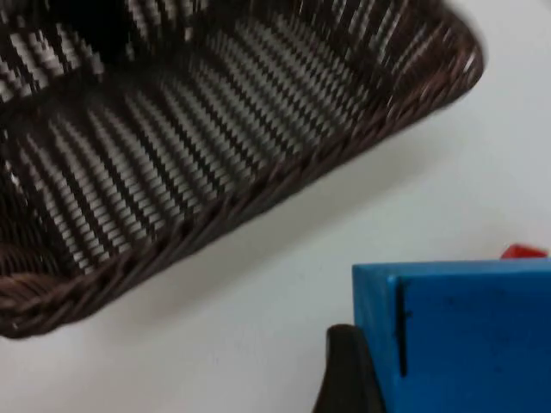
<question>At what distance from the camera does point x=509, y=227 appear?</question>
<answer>That's 46.8 centimeters.</answer>
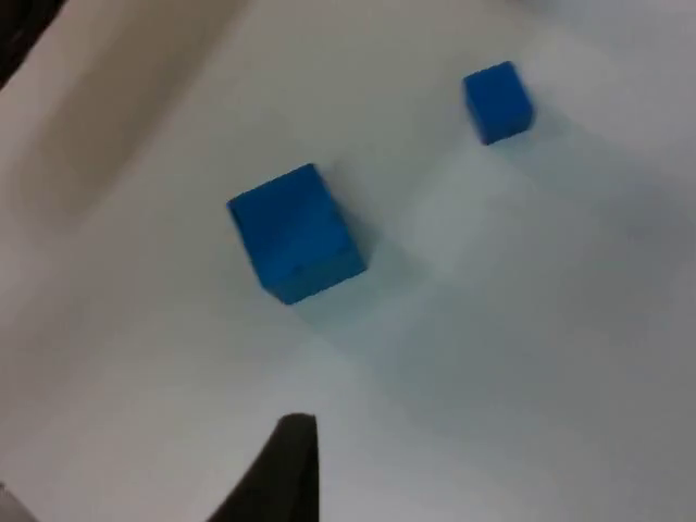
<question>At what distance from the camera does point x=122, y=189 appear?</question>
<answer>That's 39.7 centimeters.</answer>
